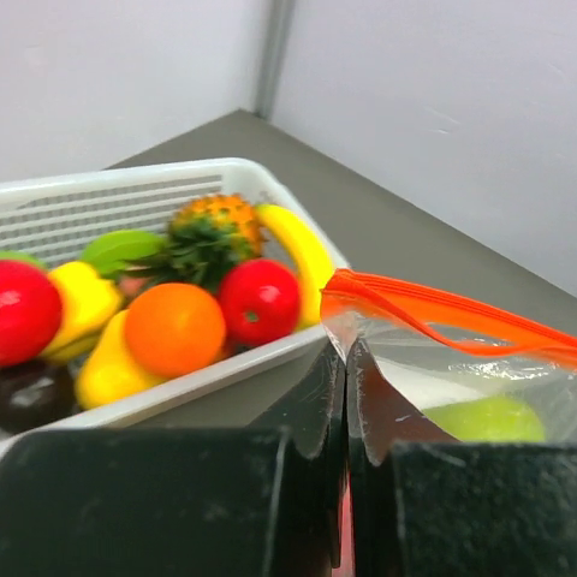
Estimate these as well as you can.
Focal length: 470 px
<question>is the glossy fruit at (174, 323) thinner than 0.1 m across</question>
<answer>yes</answer>
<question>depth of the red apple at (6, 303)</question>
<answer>0.328 m</answer>
